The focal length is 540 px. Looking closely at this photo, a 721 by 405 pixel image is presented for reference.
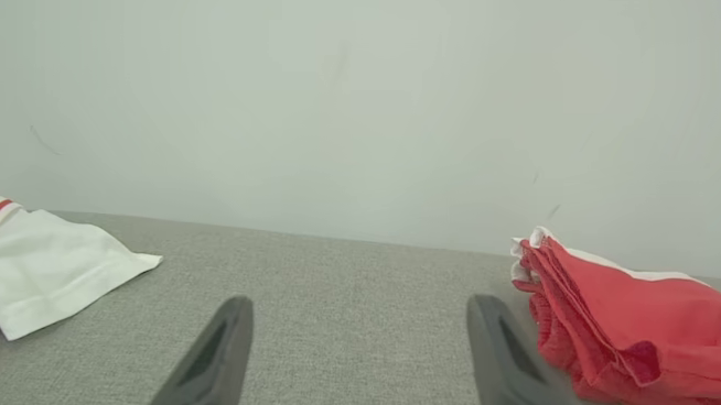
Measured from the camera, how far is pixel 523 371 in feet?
0.278

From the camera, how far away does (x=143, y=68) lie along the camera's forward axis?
22.76 inches

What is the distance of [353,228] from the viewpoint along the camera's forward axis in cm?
63.4

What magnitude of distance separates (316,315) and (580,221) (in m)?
0.431

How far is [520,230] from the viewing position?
0.643 m

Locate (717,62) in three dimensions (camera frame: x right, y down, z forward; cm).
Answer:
(38.2, -15.0, 59.6)

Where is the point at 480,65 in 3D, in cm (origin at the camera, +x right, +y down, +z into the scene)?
(12.5, -14.1, 58.9)

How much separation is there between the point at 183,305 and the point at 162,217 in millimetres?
323

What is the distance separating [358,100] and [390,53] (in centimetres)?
5.7

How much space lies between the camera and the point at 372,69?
587 mm

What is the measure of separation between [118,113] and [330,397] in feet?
1.495

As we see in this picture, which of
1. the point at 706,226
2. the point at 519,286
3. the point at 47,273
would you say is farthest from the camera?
the point at 706,226

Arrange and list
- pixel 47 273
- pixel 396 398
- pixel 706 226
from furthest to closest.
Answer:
pixel 706 226, pixel 47 273, pixel 396 398

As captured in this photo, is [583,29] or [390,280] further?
[583,29]

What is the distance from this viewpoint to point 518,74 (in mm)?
593

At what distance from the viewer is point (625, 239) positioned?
65.2cm

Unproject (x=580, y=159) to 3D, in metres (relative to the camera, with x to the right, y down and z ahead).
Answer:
(0.249, -0.048, 0.622)

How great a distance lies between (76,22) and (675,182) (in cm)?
67.7

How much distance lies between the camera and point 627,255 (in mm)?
656

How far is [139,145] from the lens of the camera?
1.969ft

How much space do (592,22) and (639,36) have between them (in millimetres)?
55

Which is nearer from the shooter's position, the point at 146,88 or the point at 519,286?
the point at 519,286

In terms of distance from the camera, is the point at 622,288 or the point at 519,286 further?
the point at 519,286
